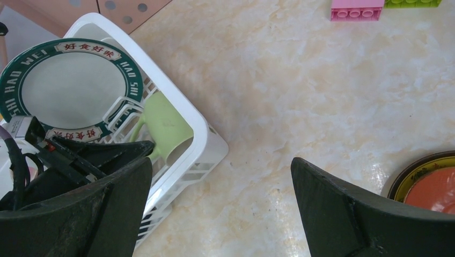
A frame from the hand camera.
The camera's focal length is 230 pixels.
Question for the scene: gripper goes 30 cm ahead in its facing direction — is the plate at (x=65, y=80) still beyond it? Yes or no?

No

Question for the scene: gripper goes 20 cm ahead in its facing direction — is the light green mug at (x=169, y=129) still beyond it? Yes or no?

No

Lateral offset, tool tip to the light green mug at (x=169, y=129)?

74 mm to the left

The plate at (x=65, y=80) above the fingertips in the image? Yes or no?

Yes

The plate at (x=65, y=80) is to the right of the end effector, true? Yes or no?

No

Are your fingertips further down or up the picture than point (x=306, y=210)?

Up

